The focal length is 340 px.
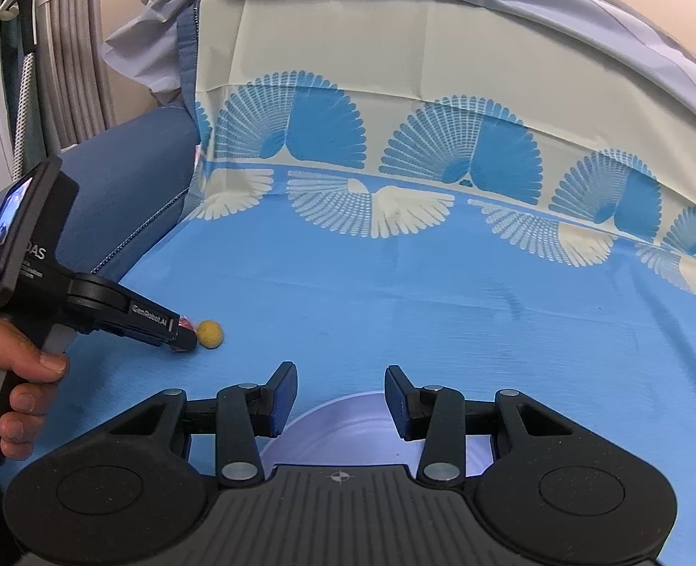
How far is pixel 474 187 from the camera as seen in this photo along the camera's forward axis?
1.720 feet

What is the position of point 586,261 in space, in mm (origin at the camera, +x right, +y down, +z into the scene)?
(357, -34, 422)

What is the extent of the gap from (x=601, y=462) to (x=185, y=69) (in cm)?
71.9

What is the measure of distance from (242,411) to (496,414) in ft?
0.226

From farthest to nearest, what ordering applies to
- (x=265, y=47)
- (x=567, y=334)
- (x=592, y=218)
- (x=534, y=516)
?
(x=592, y=218), (x=265, y=47), (x=567, y=334), (x=534, y=516)

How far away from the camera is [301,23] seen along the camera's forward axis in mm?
436

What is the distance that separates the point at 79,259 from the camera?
308mm

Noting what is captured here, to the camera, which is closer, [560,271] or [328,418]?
[328,418]

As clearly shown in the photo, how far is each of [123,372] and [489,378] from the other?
0.350 m

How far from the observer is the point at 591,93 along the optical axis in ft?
1.311

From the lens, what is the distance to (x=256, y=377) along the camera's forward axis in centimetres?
28.7

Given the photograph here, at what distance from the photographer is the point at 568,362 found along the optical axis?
293 mm

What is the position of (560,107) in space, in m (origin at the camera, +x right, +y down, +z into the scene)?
(0.349, -0.291, 0.428)

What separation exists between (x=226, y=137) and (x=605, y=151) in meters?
0.663

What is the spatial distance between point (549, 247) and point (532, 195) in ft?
0.375

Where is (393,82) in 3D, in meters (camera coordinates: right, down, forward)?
(0.072, -0.313, 0.466)

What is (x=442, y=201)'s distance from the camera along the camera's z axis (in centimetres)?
51.5

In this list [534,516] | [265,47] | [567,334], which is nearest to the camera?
[534,516]

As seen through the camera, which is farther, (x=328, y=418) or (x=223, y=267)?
(x=223, y=267)

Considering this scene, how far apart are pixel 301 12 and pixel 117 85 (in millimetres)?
663

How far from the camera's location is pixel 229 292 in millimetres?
371

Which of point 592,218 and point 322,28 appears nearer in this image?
point 322,28

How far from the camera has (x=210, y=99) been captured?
1.688 ft
